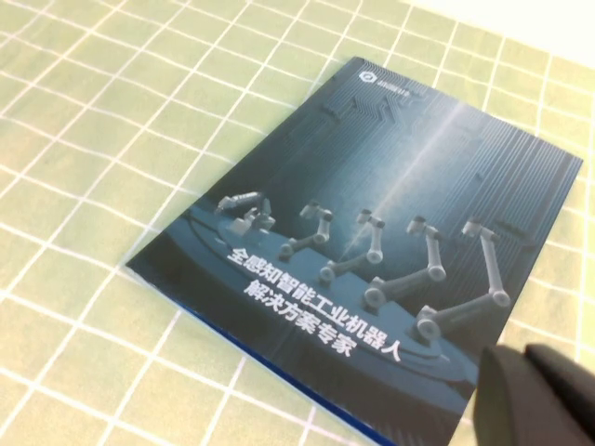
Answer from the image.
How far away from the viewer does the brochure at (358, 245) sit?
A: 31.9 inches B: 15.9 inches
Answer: B
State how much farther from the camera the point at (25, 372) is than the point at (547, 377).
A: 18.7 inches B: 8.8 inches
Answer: B
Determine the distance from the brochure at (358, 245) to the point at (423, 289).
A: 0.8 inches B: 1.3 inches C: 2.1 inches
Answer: C
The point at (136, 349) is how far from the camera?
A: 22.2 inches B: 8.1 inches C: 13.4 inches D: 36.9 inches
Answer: C
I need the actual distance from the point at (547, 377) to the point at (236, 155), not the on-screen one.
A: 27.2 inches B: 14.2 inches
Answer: B
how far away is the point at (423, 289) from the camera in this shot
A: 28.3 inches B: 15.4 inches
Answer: B
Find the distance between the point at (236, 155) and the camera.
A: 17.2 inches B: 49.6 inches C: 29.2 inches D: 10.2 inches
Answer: A
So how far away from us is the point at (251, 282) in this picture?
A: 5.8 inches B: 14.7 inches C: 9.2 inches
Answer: B
